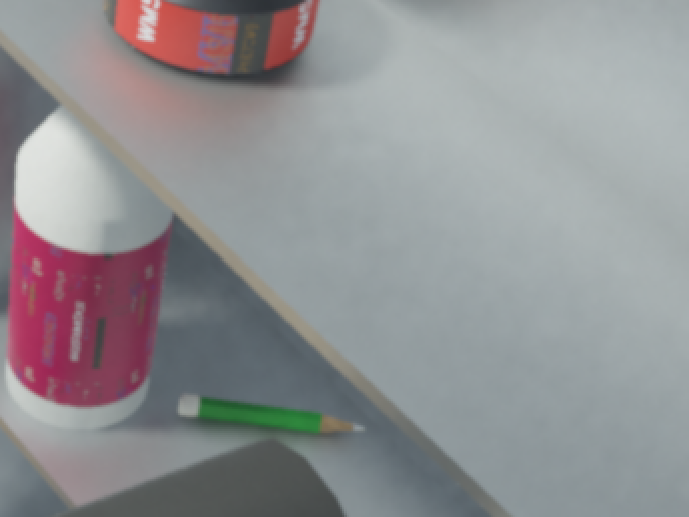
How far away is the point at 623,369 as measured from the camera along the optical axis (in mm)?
525

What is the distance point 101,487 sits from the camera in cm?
71.0

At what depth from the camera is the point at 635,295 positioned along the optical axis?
1.822 feet

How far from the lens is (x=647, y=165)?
1.932ft

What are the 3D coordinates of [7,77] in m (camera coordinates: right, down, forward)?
(-0.152, -0.082, 0.706)

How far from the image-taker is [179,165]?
0.563 m

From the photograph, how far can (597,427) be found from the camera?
1.645ft

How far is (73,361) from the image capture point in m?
0.705

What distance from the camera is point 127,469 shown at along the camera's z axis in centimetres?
72.1

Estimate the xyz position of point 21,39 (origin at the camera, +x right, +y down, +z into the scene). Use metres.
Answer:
(-0.124, -0.084, 0.603)

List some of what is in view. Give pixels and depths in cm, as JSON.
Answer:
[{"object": "pencil", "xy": [261, 415], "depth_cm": 75.2}, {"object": "bottle", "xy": [83, 279], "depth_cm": 67.2}]
